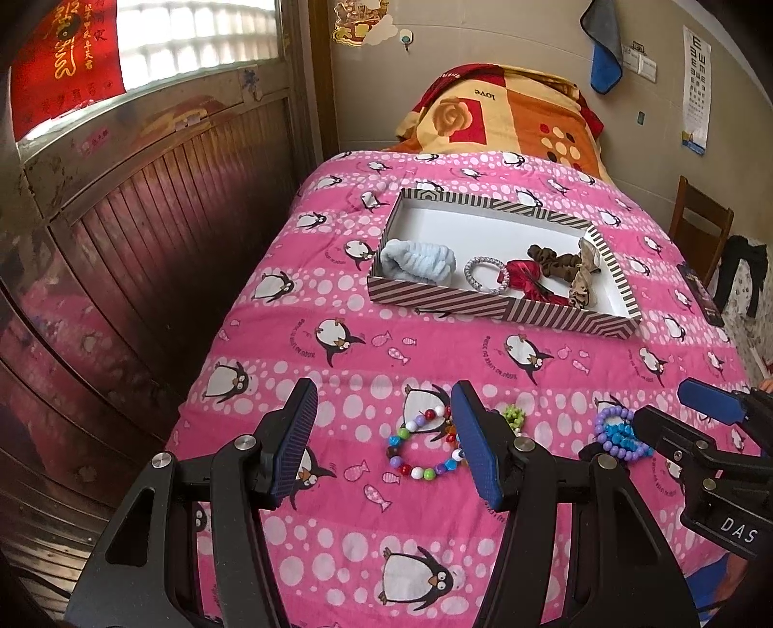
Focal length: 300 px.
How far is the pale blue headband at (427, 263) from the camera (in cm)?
33.1
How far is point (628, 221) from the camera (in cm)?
44.9
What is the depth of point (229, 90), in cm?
34.7
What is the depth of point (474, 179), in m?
0.52
